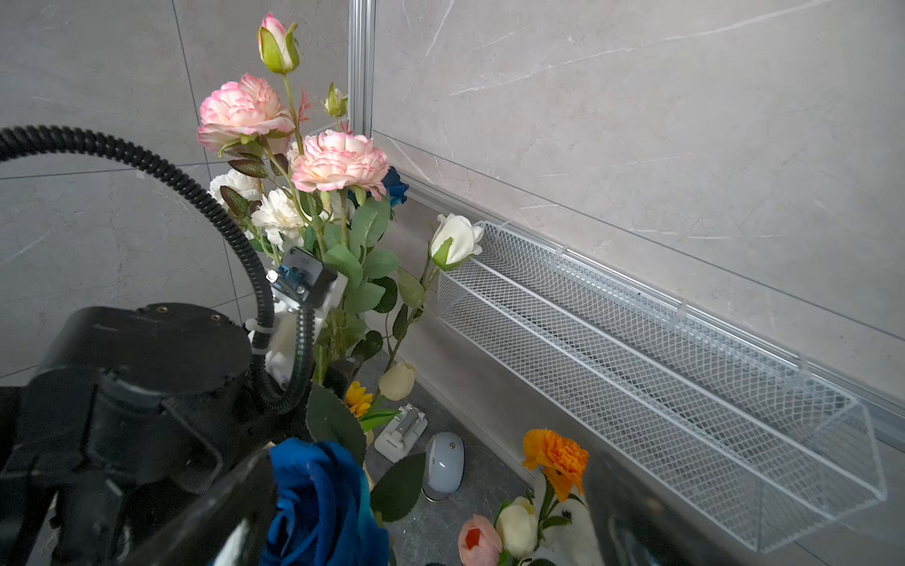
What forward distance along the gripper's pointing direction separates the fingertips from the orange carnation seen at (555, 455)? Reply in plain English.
Roughly 12.7 cm.

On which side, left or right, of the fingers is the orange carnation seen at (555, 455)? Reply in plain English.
It's right for the orange carnation seen at (555, 455).

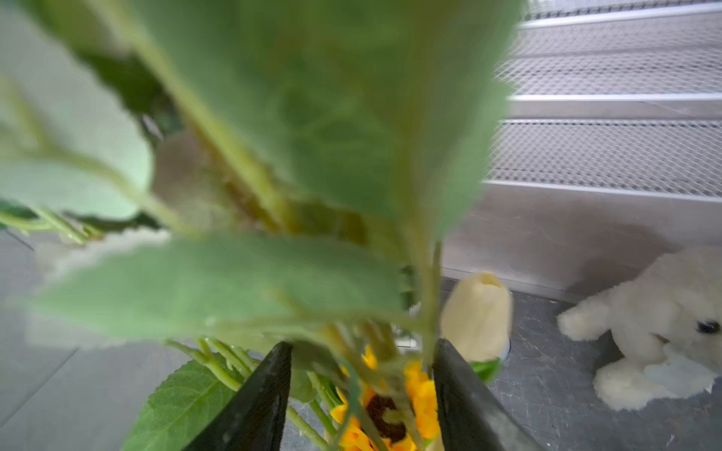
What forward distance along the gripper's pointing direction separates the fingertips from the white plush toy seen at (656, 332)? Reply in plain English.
Roughly 12.9 cm.

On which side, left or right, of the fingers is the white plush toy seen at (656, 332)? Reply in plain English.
It's right for the white plush toy seen at (656, 332).

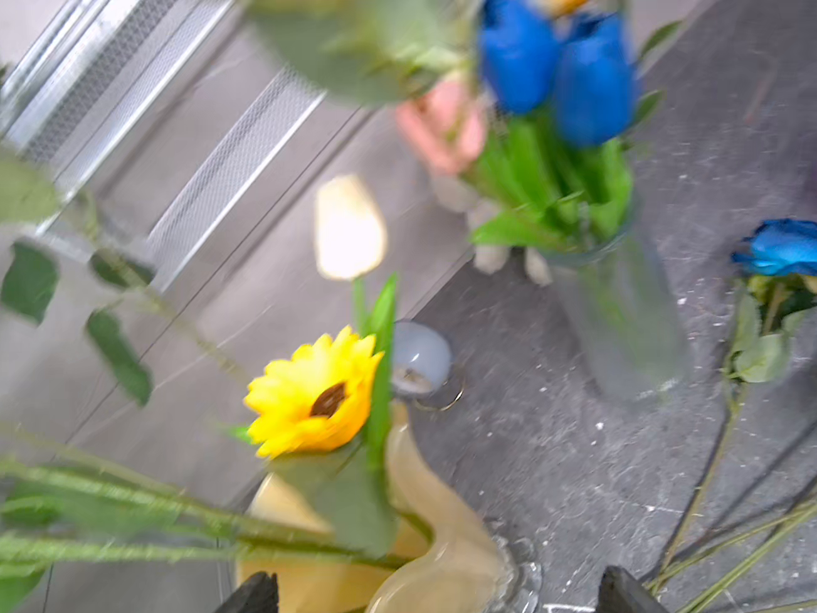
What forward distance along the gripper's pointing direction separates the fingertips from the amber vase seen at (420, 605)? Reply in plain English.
Roughly 8.1 cm.

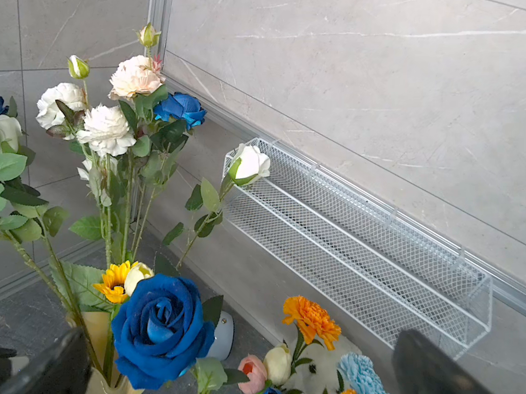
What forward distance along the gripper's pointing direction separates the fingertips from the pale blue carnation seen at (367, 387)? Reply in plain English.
Roughly 13.9 cm.

